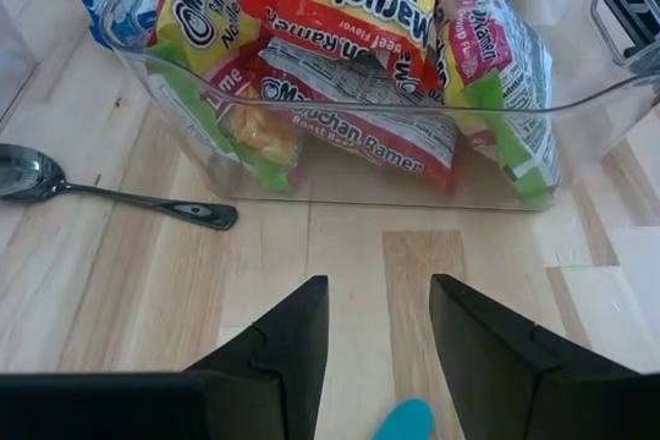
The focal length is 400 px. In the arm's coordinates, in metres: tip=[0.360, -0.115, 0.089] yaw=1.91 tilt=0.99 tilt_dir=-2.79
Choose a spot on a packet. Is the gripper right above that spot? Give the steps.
Packet: pixel (405, 141)
Where the gripper would land: (373, 386)
Error right in the image ≈ 0.020 m
Error up in the image ≈ 0.119 m
Image right, in the arm's axes = (cos(yaw), sin(yaw)) = (cos(1.91), sin(1.91)) = (-0.333, 0.943)
Image up, in the arm's axes = (-sin(yaw), cos(yaw)) = (-0.943, -0.333)
Move = error right × image right + error up × image up = 0.020 × (-0.333, 0.943) + 0.119 × (-0.943, -0.333) = (-0.119, -0.021) m
Goal = tip + move = (0.360, -0.115) + (-0.119, -0.021) = (0.241, -0.136) m
Distance to move = √((-0.119)² + (-0.021)²) = 0.121 m
Lined up (within 0.02 m)? 0.121 ≥ 0.02, so no
